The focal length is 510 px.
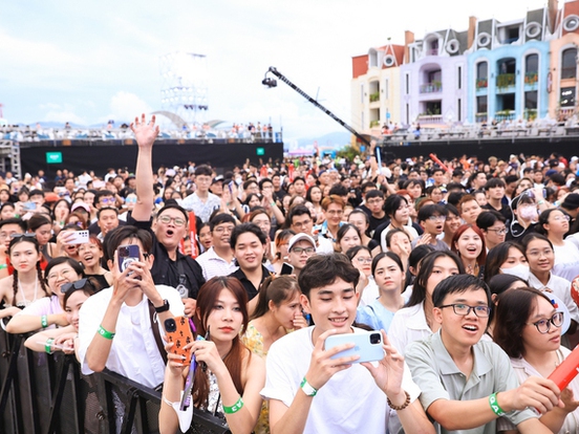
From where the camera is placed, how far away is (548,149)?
20.3m

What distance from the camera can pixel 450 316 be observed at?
2.24 meters

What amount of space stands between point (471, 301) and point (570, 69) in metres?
34.5

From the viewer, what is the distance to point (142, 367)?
266 cm

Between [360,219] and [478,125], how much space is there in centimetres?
2514

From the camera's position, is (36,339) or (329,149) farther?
(329,149)

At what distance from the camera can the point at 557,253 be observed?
174 inches

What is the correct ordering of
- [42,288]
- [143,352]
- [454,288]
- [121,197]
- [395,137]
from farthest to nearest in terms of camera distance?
1. [395,137]
2. [121,197]
3. [42,288]
4. [143,352]
5. [454,288]

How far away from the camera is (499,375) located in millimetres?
2230

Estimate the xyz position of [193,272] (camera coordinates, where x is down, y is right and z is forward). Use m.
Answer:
(0.44, -0.77, 4.09)

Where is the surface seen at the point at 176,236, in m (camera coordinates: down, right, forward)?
(0.15, -0.89, 4.05)

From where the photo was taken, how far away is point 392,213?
5505 millimetres

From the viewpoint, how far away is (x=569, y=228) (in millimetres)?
4949

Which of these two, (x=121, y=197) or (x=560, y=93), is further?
(x=560, y=93)

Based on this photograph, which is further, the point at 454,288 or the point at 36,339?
the point at 36,339

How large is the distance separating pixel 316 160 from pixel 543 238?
20.3 meters

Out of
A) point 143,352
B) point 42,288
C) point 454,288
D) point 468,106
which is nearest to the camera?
point 454,288

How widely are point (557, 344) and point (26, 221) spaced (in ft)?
16.2

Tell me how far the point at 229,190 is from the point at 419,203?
8.73ft

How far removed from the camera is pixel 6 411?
376cm

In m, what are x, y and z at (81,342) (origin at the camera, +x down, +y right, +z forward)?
(0.64, -1.07, 2.62)

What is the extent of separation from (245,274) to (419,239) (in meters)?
2.00

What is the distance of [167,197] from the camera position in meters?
8.68
